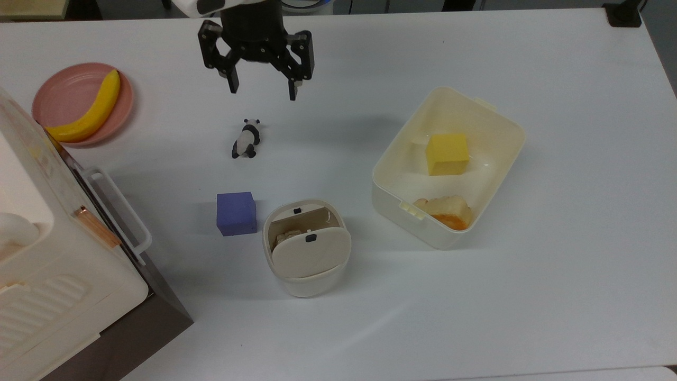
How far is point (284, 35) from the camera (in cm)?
59.6
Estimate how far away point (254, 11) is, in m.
0.528
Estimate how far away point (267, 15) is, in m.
0.540
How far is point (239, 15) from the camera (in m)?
0.531
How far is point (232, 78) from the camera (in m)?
0.659
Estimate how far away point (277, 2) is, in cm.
55.0
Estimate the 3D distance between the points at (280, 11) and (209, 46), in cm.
11.3
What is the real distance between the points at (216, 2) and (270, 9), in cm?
6.8
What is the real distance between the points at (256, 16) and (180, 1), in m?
0.086
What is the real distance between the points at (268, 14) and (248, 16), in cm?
2.4
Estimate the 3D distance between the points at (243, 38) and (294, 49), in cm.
7.2
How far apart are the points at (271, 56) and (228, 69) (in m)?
0.074
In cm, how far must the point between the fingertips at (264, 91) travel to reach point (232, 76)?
4.8
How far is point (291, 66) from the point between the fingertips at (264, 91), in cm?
6.2
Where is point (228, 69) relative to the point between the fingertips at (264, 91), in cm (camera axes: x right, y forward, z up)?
-4.1, -4.3, 2.0
